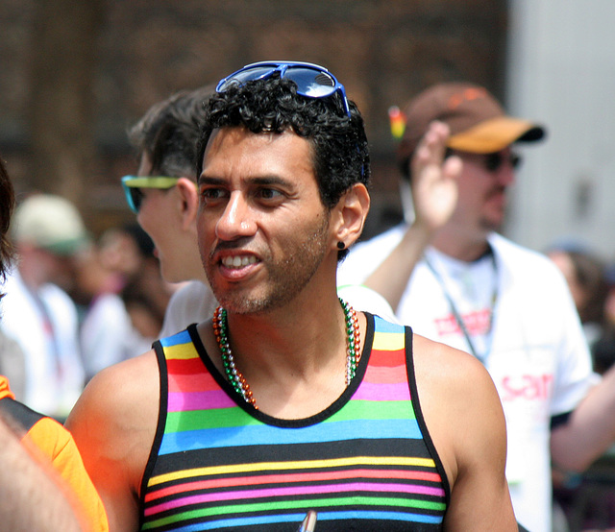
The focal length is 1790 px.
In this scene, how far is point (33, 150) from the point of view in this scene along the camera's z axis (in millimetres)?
17797

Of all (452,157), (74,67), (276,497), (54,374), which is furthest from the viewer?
(74,67)

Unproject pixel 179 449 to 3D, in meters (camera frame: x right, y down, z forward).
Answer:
(-0.26, 0.37, 3.61)

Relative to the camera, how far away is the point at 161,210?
509 centimetres

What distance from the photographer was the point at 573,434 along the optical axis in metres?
6.39

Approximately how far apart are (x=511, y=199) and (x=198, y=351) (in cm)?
1875

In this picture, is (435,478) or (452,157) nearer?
(435,478)

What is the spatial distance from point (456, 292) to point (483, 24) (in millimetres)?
18461

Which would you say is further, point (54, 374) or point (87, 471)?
point (54, 374)

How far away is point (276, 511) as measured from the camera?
3.53 meters

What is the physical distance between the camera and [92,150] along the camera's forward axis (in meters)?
18.2

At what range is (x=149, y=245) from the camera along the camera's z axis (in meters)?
14.0

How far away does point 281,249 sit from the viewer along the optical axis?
12.3ft

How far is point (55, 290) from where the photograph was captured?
1333 cm

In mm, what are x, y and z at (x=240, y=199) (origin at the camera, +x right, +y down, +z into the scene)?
(-140, -140, 3752)

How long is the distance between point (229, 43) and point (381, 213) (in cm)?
1194

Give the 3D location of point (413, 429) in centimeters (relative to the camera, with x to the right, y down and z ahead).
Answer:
(22, 34, 372)

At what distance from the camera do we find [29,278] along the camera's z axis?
12109 mm

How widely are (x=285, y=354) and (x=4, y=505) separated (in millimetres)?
1773

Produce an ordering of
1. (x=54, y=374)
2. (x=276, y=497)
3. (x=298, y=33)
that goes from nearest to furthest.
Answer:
(x=276, y=497), (x=54, y=374), (x=298, y=33)

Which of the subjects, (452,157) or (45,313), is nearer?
(452,157)

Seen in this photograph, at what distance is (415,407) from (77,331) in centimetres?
1131

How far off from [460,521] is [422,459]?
20 cm
